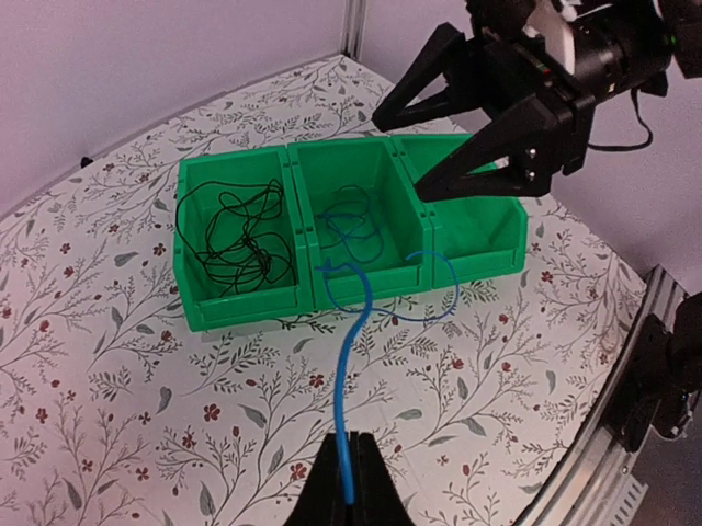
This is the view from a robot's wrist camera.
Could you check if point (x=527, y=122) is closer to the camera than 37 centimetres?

Yep.

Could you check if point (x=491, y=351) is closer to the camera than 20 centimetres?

Nope.

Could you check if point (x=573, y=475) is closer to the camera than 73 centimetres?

Yep.

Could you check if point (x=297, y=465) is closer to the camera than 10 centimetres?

Nope.

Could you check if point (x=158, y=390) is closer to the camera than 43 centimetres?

Yep.

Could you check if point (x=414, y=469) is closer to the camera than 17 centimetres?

Nope.

